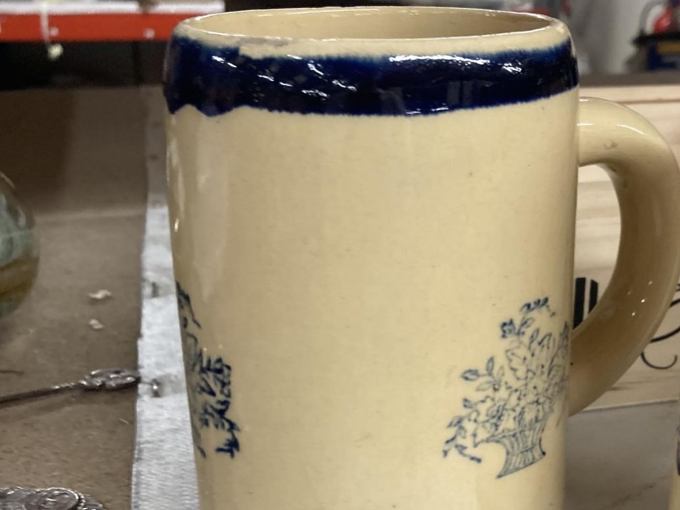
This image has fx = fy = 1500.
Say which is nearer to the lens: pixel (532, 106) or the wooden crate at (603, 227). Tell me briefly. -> Pixel (532, 106), I think.
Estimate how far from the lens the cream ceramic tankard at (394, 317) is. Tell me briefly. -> Depth: 30.0 centimetres.
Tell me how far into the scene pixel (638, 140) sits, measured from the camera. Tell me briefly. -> Depth: 32.9 centimetres.
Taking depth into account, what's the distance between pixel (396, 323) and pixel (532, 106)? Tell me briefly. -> Roughly 5.1 centimetres.
